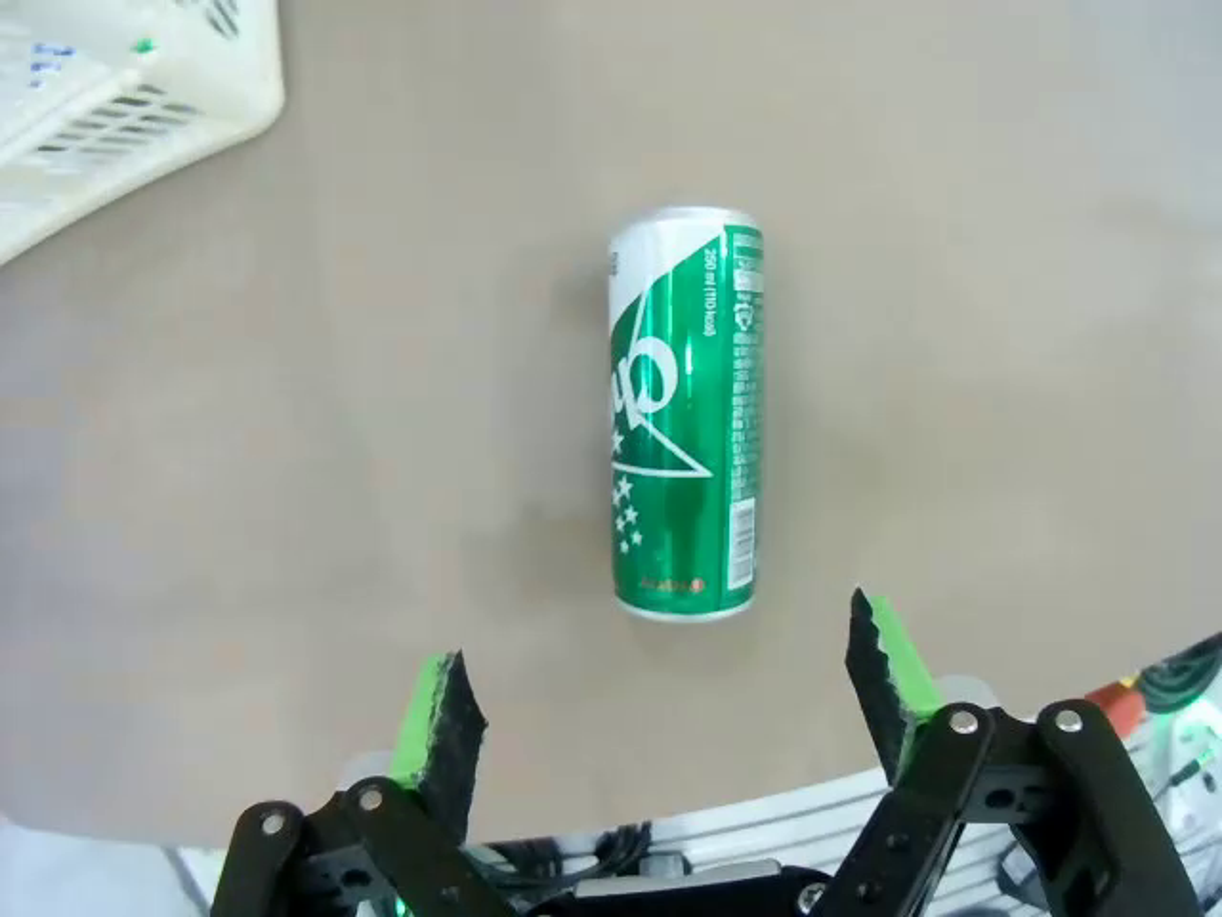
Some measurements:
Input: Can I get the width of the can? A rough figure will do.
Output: About 5 centimetres.
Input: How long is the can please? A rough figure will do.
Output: Roughly 13 centimetres.
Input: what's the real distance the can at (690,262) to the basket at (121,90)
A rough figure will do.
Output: 20 centimetres
